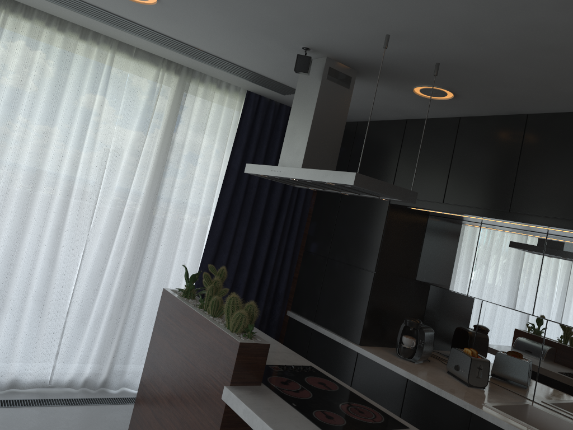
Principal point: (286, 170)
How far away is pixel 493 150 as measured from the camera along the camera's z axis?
127 inches

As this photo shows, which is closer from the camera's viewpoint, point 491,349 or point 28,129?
point 28,129

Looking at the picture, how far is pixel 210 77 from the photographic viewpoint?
160 inches

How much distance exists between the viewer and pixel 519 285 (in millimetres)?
3357

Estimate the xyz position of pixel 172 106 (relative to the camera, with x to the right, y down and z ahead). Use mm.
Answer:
(-907, -516, 3938)

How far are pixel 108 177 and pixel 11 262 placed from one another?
85 centimetres

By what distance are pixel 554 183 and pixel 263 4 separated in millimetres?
1929

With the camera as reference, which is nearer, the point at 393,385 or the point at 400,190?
the point at 400,190

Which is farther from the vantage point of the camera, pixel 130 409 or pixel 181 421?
pixel 130 409

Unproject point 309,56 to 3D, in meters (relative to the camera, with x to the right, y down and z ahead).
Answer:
(0.13, -0.65, 2.81)

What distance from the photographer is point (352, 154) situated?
171 inches

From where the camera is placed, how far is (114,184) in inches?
147

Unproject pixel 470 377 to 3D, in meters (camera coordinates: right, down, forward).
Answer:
(1.22, 1.37, 3.28)

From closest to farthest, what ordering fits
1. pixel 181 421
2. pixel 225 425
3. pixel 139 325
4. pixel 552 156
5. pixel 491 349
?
pixel 225 425
pixel 181 421
pixel 552 156
pixel 491 349
pixel 139 325

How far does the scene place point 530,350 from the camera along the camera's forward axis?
3392 mm

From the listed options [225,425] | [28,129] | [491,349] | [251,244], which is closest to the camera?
[225,425]

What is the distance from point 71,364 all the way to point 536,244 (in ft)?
11.1

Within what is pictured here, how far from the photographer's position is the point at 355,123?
441 cm

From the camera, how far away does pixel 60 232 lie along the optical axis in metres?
3.46

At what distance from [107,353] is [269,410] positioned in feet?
6.71

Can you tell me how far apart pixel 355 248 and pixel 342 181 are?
1792mm

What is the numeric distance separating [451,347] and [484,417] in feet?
3.48

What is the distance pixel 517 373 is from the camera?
342 cm
